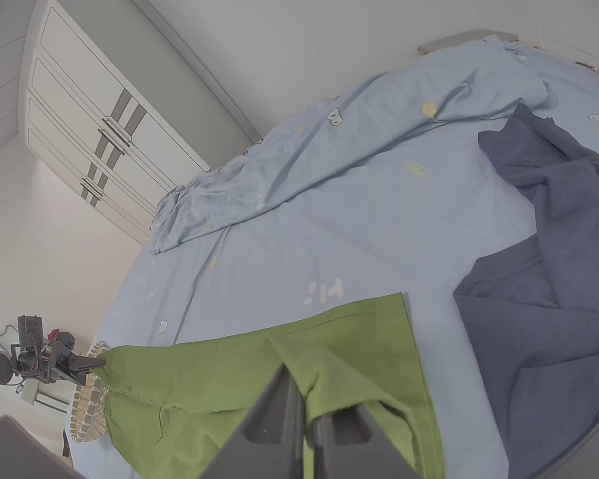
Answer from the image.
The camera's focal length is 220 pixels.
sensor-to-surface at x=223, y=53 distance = 1050 mm.
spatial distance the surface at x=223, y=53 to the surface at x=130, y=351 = 1542 mm.
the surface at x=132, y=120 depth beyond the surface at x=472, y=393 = 818 mm.
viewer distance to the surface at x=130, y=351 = 278 mm.
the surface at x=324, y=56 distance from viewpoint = 1014 mm.
